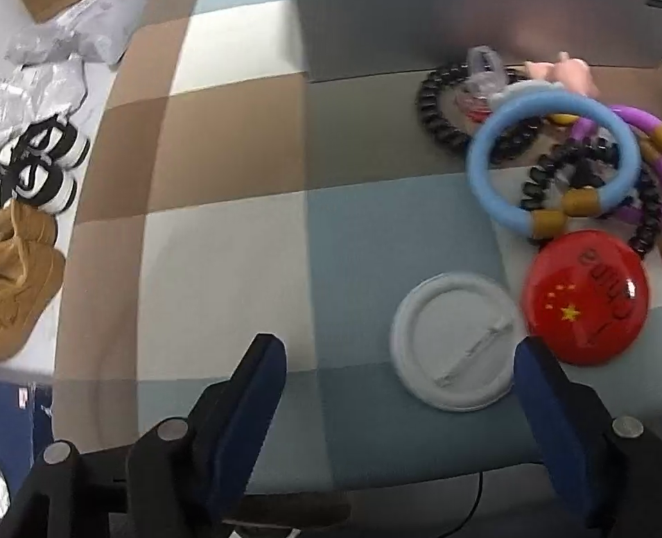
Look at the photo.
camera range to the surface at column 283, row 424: 11.8 cm
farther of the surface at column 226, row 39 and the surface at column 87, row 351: the surface at column 226, row 39
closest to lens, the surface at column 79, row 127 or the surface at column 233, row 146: the surface at column 233, row 146
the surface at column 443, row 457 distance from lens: 10.8 cm
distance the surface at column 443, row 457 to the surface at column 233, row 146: 12.9 cm
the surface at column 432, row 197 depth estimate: 13.8 cm
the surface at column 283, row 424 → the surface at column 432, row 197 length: 8.6 cm
